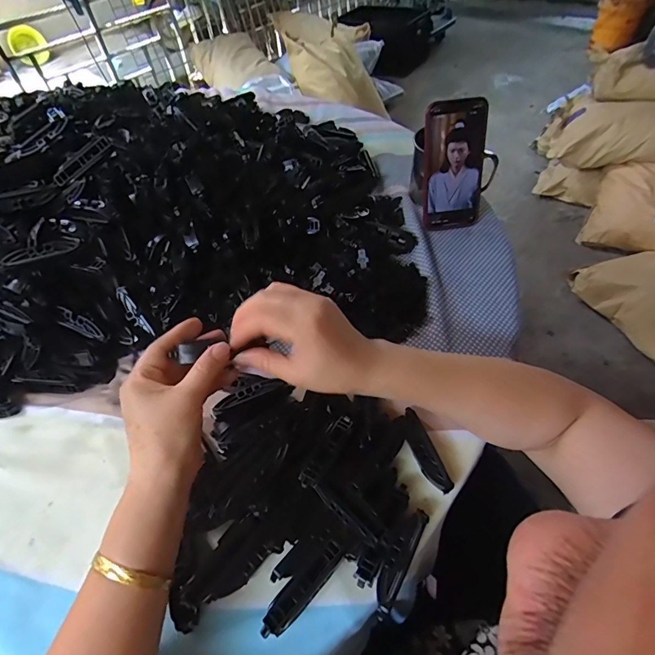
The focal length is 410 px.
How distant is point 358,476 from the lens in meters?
0.340

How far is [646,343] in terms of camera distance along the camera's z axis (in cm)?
137.1

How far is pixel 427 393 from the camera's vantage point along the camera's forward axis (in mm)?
347

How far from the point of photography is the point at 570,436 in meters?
0.345

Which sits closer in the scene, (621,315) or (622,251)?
(621,315)

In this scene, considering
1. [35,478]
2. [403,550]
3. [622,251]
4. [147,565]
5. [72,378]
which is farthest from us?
[622,251]

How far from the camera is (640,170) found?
1653 mm

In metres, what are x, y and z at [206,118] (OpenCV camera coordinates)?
(-0.166, -0.285, 0.561)

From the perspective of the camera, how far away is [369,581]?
0.308 m

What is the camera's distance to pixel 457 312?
0.483 meters

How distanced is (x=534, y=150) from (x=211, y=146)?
2.549 m

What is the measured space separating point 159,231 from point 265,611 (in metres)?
0.393

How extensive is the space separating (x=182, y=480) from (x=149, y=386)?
7.2cm

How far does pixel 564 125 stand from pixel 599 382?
1296 mm

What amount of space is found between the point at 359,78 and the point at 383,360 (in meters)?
2.353

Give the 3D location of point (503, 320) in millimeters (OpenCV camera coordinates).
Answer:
(204, -8, 476)

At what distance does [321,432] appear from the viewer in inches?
13.94

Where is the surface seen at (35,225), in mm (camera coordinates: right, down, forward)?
(-326, -114, 457)

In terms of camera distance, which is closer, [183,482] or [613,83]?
[183,482]

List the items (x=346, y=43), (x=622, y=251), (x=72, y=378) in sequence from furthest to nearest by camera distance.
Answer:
(x=346, y=43), (x=622, y=251), (x=72, y=378)

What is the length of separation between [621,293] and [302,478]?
5.181 ft

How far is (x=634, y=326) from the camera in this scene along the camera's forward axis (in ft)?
4.653
